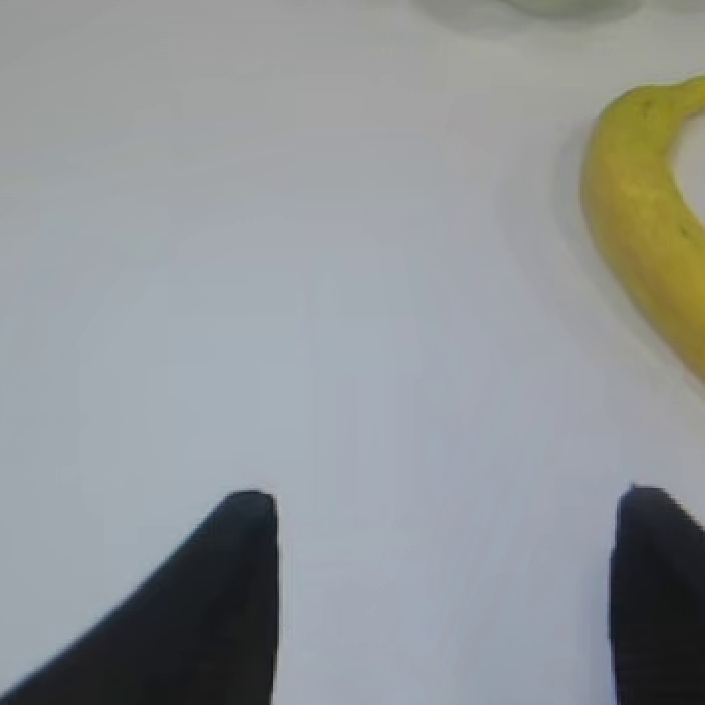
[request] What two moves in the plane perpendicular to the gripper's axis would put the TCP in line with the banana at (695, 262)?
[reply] right 101 mm and down 51 mm
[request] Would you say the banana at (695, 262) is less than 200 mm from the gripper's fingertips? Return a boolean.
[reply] false
